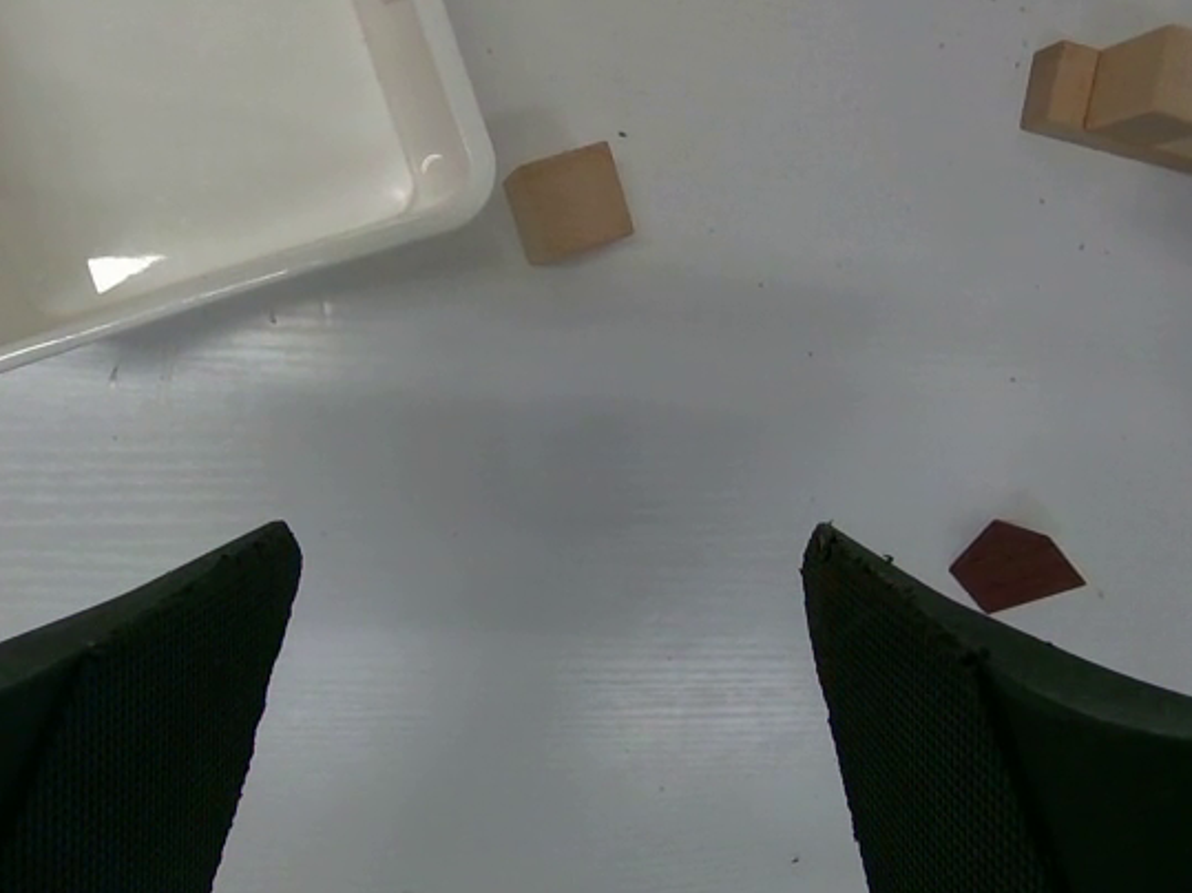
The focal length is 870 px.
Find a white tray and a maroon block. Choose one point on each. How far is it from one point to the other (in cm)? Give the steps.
White tray: at (149, 111), depth ≈ 26.0 cm
Maroon block: at (1009, 566), depth ≈ 34.2 cm
Offset in the image plane ≈ 33.5 cm
Depth offset = 34.2 - 26.0 = 8.2 cm
Total distance = √(offset in the image plane² + depth offset²) = √(33.5² + 8.2²) = 34.5 cm
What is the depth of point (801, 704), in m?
0.343
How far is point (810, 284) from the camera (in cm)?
32.0
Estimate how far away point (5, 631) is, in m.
0.270
